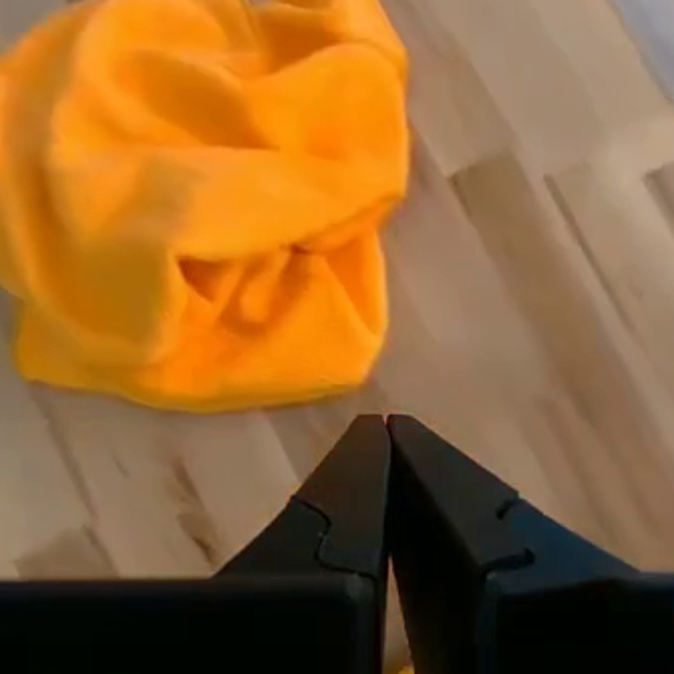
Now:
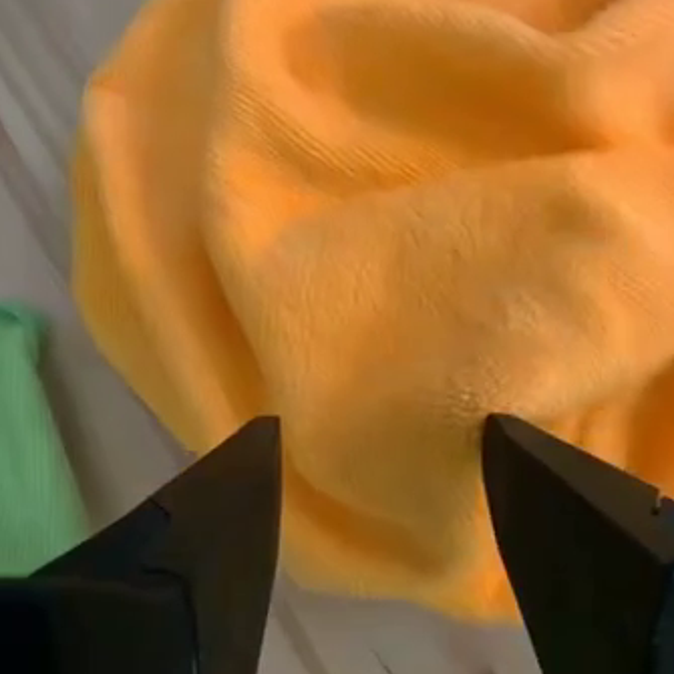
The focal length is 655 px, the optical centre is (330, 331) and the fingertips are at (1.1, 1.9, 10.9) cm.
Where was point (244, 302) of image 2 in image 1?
[58, 185]
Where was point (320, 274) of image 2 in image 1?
[105, 176]
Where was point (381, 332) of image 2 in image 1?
[129, 204]
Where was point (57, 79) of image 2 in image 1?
out of view
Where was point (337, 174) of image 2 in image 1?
[126, 134]
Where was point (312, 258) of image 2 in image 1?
[103, 169]
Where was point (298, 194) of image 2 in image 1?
[102, 139]
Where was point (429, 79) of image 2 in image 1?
[184, 96]
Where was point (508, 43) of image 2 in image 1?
[225, 78]
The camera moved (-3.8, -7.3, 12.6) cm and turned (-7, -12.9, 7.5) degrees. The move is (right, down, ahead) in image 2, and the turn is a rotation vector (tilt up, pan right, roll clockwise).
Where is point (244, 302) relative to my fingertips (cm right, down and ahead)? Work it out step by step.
Same point in image 1: (58, 185)
Lens distortion: small
Corrected for the turn = (58, 185) rotated by (7, 12.9, -7.5) degrees = (192, 138)
Shift in y = 138 - 302 = -164 px
Pixels from centre = 138 - 331 = -193 px
Depth = (focal length × move down - pixels from centre × move ahead) / shift = (655 × (-7.3) - (-193) × 12.6) / (-164) = (-4781.5 - (-2431.8)) / (-164) = -2349.7 / (-164) = 14.3 cm
Right of the camera = (x - centre x) × depth / focal length = (244 - 330) × 14.3 / 655 = -1.9 cm
Down from the camera = (y - centre y) × depth / focal length = (302 - 331) × 14.3 / 655 = -0.6 cm
From the fingertips = (right, down, depth) - fingertips = (-1.9, -0.6, 14.3) - (1.1, 1.9, 10.9) = (-3.0, -2.5, 3.4) cm
Between the fingers? no
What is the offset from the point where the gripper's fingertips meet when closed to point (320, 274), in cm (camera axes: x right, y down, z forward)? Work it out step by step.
Same point in image 1: (105, 176)
Lens distortion: small
Corrected for the turn = (105, 176) rotated by (7, 12.9, -7.5) degrees = (233, 120)
Shift in y = 120 - 274 = -154 px
Pixels from centre = 120 - 331 = -211 px
Depth = (focal length × move down - pixels from centre × move ahead) / shift = (655 × (-7.3) - (-211) × 12.6) / (-154) = (-4781.5 - (-2658.6)) / (-154) = -2122.9 / (-154) = 13.8 cm
Right of the camera = (x - centre x) × depth / focal length = (320 - 330) × 13.8 / 655 = -0.2 cm
Down from the camera = (y - centre y) × depth / focal length = (274 - 331) × 13.8 / 655 = -1.2 cm
From the fingertips = (right, down, depth) - fingertips = (-0.2, -1.2, 13.8) - (1.1, 1.9, 10.9) = (-1.3, -3.1, 2.9) cm
Between the fingers? no
